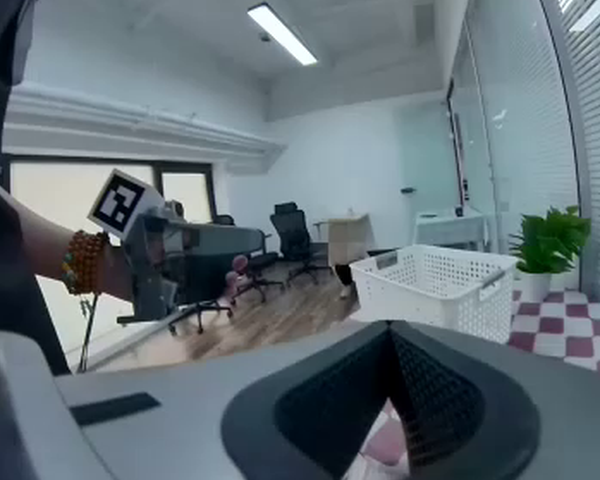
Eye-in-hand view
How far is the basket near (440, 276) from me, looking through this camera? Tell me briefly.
Approximately 67.6 cm.
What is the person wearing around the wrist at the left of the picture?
It is a bracelet of brown beads.
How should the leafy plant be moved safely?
Hold it by its pot and keep it upright so the leaves aren't crushed.
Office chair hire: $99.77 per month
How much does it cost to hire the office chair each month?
Hiring the office chair costs $99.77 per month.
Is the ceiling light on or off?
Switched on
